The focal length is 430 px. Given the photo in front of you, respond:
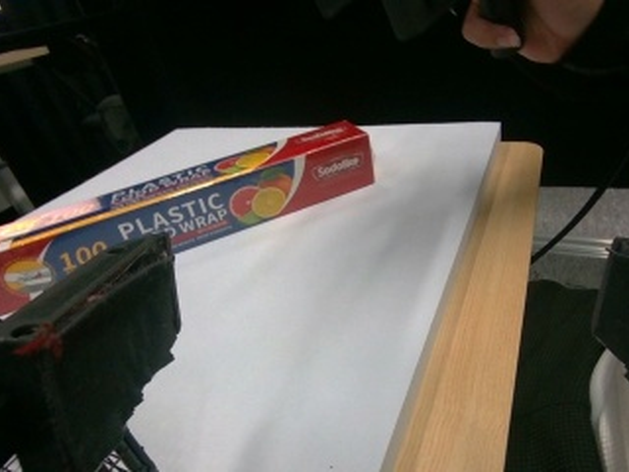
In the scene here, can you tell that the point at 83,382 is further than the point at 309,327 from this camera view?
No

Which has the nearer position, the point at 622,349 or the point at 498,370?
the point at 622,349

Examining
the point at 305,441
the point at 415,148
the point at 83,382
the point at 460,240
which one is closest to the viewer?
the point at 83,382

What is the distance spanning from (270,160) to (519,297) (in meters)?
0.233

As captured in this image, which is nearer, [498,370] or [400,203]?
[498,370]

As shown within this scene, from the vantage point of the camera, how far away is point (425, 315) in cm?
25.9

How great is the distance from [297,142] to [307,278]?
0.492ft

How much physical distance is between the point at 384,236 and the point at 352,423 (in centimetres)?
16.3

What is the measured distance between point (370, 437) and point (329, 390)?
0.036 metres

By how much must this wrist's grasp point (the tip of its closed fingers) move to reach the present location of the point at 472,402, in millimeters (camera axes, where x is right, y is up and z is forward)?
(65, -80, 105)

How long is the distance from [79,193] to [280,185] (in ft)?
1.028

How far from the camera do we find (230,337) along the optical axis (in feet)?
0.921

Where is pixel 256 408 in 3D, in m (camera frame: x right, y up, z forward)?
(-0.030, -0.092, 0.230)

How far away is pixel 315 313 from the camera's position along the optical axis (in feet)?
0.925

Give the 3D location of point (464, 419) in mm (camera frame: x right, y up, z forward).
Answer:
(76, -93, 210)

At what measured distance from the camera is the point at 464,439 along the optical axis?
20.1cm

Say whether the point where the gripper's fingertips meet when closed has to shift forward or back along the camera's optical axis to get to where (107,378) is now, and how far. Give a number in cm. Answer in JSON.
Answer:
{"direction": "back", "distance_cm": 4.0}

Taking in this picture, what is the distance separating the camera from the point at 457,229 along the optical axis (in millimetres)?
326

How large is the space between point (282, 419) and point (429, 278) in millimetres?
133

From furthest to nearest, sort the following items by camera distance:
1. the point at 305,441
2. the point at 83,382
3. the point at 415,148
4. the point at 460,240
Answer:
1. the point at 415,148
2. the point at 460,240
3. the point at 305,441
4. the point at 83,382

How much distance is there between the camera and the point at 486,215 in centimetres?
35.5

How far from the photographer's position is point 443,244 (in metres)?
0.314

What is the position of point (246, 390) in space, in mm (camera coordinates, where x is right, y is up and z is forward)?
(-37, -86, 241)

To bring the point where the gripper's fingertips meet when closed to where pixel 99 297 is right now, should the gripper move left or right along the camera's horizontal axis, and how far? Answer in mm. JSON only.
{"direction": "left", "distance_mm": 53}

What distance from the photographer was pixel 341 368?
23.9 cm

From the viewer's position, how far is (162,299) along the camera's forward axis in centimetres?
8.9

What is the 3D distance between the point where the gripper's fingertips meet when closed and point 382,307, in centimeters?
16.7
